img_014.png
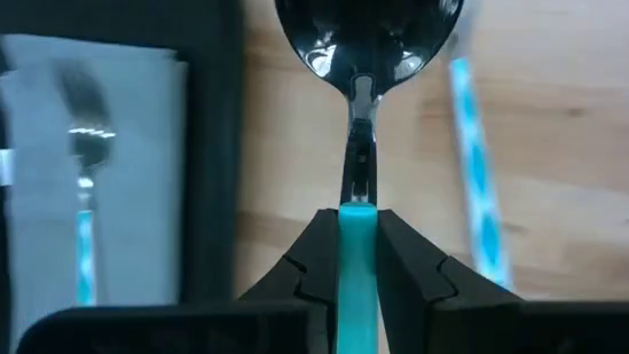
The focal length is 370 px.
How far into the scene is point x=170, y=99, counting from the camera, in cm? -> 21.3
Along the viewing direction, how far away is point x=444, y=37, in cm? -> 11.1
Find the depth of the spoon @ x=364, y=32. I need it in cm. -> 11.0
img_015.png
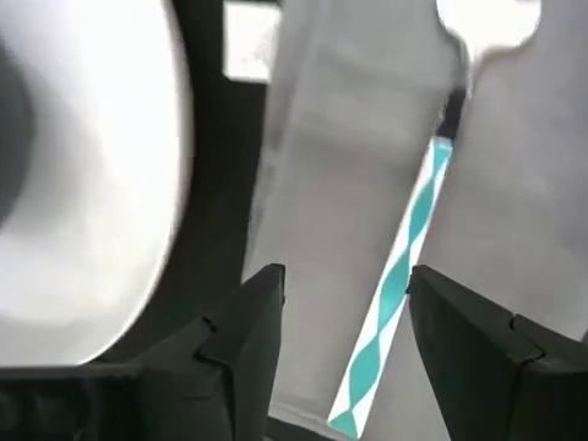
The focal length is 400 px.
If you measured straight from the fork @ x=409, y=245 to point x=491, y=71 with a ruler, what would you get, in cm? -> 6.3
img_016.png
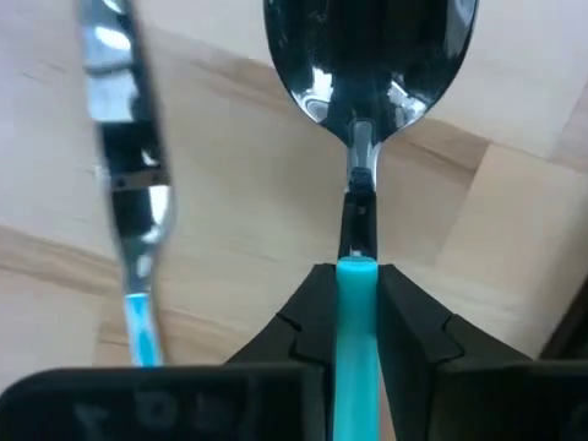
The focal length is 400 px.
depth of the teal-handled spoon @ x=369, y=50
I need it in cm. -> 9.6
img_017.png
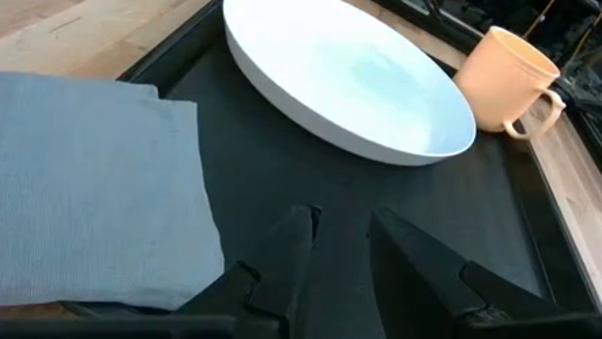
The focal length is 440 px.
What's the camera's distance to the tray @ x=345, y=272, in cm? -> 25.2
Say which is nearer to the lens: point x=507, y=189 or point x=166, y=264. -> point x=166, y=264
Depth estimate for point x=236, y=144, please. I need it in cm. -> 28.7
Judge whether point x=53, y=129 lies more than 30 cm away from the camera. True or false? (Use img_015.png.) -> false
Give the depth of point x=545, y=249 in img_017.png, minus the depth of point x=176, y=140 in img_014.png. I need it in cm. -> 13.7
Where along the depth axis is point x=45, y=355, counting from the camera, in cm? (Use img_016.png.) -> 15.6
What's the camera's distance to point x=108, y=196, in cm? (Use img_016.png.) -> 13.1
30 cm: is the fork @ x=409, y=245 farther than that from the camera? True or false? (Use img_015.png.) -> false
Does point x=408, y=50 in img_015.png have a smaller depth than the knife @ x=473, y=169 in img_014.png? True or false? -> true
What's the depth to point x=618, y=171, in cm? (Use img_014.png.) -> 16.0
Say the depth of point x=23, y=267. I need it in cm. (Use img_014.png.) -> 25.8
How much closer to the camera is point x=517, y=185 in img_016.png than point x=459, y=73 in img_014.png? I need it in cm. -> 5.1
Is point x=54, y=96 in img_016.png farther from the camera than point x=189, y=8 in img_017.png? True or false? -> false
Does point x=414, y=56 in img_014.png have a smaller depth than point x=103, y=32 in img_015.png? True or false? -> true
